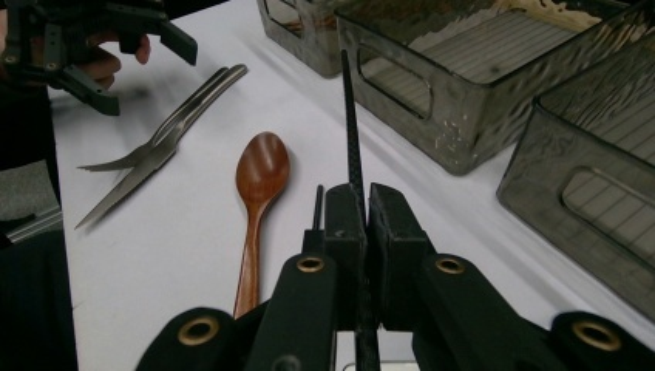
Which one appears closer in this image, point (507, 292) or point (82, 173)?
point (507, 292)

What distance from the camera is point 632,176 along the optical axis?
143 millimetres

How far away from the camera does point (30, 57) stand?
0.255 metres

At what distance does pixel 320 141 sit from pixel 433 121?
0.096 meters

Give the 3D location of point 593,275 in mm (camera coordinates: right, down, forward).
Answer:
(147, 50, 184)

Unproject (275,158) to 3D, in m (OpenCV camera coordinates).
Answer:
(-0.039, -0.020, 0.252)

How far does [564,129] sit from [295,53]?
0.289 m

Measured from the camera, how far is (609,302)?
174 mm

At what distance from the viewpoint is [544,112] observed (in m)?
0.163

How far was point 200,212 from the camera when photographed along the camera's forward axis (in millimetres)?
251

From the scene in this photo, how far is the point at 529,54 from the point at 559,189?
0.713ft

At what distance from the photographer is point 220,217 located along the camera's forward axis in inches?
9.67

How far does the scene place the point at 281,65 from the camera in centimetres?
37.8

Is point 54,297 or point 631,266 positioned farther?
point 54,297

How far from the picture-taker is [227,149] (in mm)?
295

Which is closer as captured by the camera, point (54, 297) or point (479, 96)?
point (479, 96)

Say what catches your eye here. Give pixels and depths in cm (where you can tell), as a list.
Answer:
- held chopstick (351, 139)
- wooden spoon (258, 192): 23.8 cm

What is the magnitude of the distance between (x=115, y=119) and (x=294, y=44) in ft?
0.676
